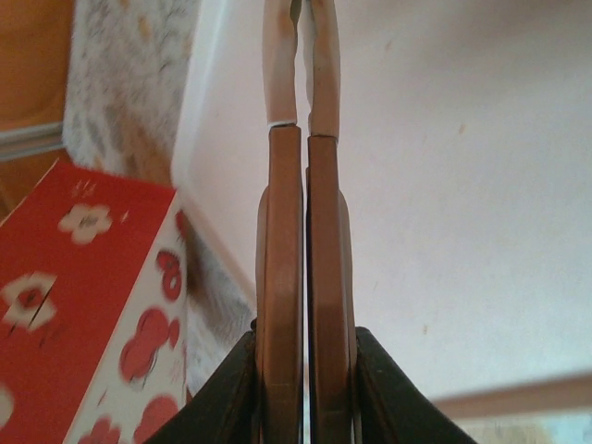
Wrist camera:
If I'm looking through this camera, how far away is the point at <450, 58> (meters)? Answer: 0.133 m.
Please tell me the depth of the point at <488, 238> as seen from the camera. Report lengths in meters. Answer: 0.149 m.
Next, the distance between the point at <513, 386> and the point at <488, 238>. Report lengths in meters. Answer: 0.076 m.
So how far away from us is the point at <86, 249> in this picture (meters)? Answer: 0.277 m.
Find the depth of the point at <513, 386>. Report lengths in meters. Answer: 0.168 m.
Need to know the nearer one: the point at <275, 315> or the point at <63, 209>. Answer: The point at <275, 315>.
